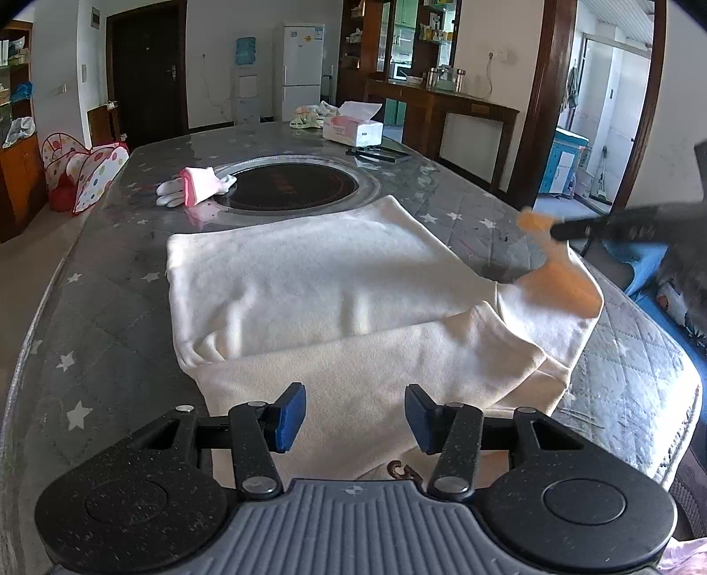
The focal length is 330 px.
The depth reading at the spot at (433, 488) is 6.0 cm.
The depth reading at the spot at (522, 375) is 21.2 cm.
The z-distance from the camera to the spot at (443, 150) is 258.5 cm.
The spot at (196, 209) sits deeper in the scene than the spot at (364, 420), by 21.8 cm.
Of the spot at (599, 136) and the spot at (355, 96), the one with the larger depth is the spot at (355, 96).
